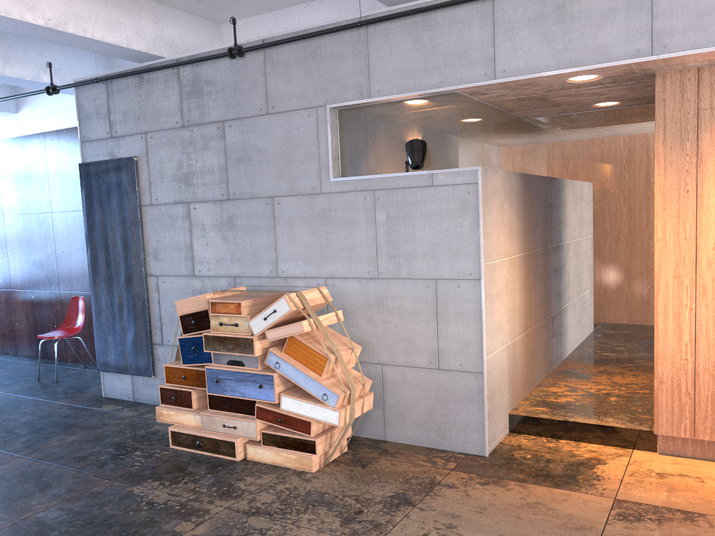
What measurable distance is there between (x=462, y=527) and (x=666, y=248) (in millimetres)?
2365

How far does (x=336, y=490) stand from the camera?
4154mm

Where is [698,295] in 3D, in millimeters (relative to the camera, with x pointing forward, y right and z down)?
(4260, 2169, 97)

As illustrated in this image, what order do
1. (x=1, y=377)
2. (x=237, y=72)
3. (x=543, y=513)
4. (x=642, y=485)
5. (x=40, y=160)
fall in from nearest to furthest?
(x=543, y=513) < (x=642, y=485) < (x=237, y=72) < (x=1, y=377) < (x=40, y=160)

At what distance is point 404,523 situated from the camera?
368 cm

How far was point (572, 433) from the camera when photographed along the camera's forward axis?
15.9ft

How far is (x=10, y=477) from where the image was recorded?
15.2 ft

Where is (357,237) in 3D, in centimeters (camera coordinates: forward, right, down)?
(496, -21, -35)

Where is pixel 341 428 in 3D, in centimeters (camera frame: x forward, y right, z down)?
(473, -32, 112)

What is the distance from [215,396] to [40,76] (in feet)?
14.6

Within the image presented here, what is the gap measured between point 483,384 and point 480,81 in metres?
2.18

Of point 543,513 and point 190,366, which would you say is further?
point 190,366

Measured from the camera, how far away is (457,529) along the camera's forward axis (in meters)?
3.58

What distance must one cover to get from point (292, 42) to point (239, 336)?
238 centimetres

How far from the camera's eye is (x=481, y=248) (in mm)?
4461

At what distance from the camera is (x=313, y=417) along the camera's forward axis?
14.6 feet

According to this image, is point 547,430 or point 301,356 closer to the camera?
point 301,356

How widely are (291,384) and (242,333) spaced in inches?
21.2

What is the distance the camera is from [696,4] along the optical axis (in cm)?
365

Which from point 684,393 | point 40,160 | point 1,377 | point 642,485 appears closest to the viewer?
point 642,485

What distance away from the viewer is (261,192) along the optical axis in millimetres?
5377

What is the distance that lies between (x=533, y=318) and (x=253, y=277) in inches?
101

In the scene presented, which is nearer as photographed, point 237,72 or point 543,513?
point 543,513
